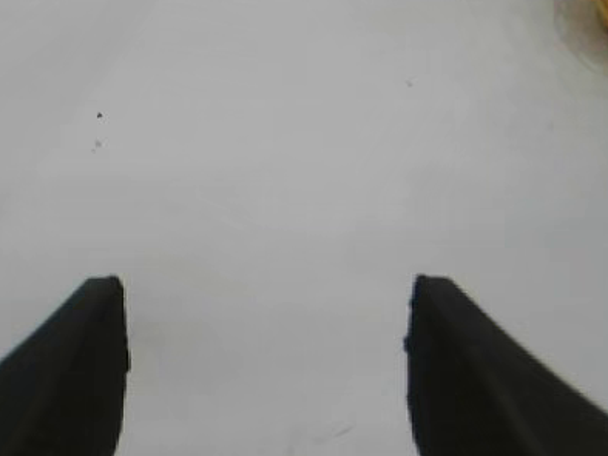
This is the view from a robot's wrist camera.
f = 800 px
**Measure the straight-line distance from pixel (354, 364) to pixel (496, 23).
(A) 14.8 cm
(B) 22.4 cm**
(B)

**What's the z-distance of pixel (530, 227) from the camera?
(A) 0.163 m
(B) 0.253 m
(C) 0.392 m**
(C)

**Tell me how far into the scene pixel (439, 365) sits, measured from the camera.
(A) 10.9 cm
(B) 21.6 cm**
(A)

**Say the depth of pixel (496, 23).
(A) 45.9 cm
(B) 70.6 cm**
(A)

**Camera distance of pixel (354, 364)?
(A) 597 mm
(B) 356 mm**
(B)

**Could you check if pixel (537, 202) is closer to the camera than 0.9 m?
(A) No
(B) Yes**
(B)

